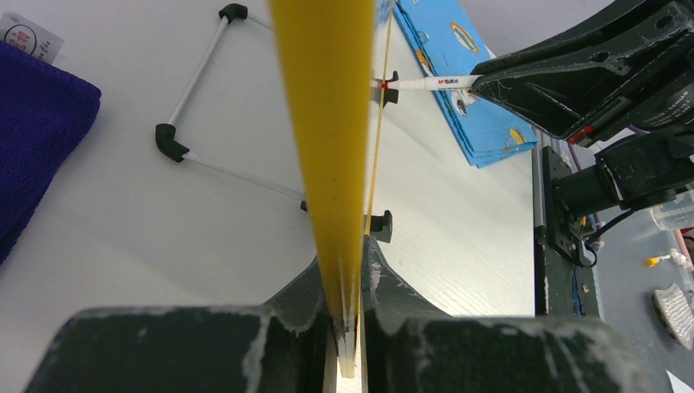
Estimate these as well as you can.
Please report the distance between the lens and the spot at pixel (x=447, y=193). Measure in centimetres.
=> approximately 37cm
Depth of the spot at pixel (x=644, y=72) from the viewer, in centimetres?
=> approximately 22cm
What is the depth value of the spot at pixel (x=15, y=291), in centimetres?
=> approximately 15cm
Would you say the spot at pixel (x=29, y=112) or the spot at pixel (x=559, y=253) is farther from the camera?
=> the spot at pixel (x=559, y=253)
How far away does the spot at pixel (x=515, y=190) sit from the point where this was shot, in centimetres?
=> approximately 46cm
